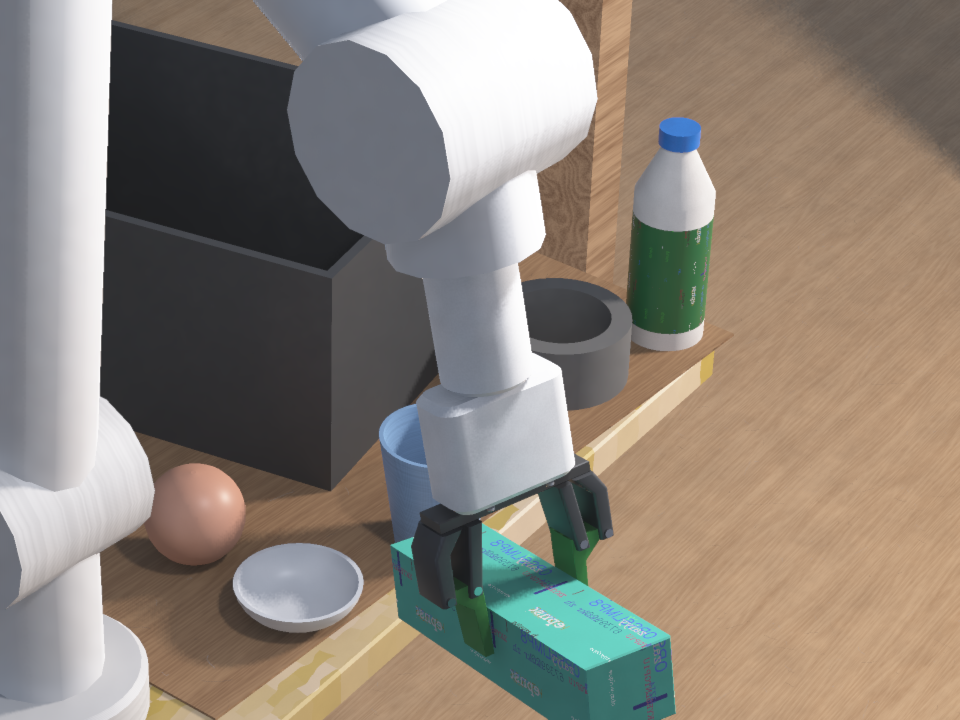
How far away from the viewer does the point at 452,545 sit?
1.295 metres

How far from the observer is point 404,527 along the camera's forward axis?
1805 millimetres

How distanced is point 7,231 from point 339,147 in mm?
292

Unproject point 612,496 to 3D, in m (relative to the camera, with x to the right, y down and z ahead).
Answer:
(0.163, 0.168, 3.382)

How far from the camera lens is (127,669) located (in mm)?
1658

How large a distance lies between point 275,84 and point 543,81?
0.860 m

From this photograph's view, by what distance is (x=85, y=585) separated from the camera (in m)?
1.603

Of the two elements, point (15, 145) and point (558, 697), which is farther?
point (15, 145)

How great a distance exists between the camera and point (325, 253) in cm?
211.2

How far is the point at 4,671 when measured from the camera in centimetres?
162.1

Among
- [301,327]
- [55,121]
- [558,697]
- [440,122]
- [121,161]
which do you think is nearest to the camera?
[440,122]

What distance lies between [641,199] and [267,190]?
0.992 feet

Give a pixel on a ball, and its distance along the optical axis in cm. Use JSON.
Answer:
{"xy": [195, 514], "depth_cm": 176.3}

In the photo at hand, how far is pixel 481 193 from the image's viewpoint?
1.211 m

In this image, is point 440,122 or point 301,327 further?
point 301,327

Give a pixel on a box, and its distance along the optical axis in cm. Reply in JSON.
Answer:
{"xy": [550, 638], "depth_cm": 129.0}

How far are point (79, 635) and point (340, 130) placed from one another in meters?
0.511

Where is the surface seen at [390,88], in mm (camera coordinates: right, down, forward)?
(-39, -117, 1182)

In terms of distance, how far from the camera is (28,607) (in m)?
1.589
